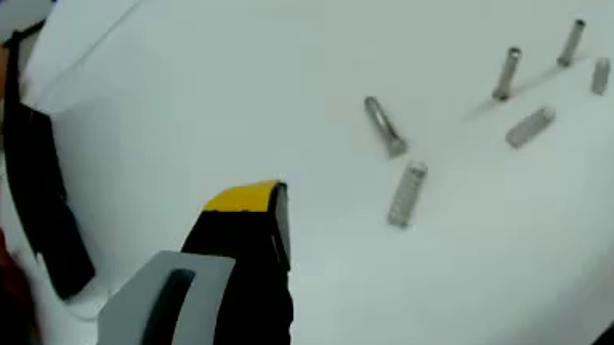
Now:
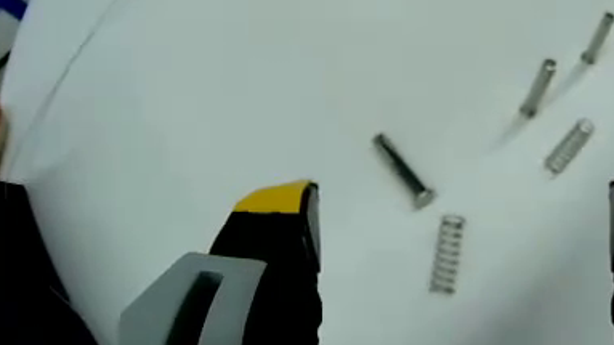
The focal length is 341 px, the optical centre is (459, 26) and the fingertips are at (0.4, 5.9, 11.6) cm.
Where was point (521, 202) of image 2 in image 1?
[483, 164]
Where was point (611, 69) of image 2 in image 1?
[582, 71]
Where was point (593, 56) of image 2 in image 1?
[569, 61]
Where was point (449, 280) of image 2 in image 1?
[405, 214]
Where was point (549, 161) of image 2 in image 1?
[509, 136]
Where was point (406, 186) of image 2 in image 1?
[384, 138]
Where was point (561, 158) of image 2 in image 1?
[521, 135]
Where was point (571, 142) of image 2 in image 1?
[532, 123]
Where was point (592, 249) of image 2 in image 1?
[540, 213]
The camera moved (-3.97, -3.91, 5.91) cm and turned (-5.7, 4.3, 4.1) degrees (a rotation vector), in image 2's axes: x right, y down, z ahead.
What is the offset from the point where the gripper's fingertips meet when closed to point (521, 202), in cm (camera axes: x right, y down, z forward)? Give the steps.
In image 1: (483, 164)
Lens distortion: too large to triangulate
Depth by eye: about 21.4 cm
Right of the camera: about 4.4 cm
Down from the camera: about 12.4 cm
From the fingertips = (right, down, depth) - fingertips = (4.4, 12.4, 21.4) - (0.4, 5.9, 11.6) = (4.0, 6.5, 9.8) cm
Would closing now pinch that exact spot? no
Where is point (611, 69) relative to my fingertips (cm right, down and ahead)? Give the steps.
In image 1: (582, 71)
Lens distortion: too large to triangulate
Depth by eye: about 32.4 cm
Right of the camera: about 15.7 cm
Down from the camera: about 4.4 cm
From the fingertips = (right, down, depth) - fingertips = (15.7, 4.4, 32.4) - (0.4, 5.9, 11.6) = (15.3, -1.5, 20.8) cm
Would closing now pinch that exact spot? no
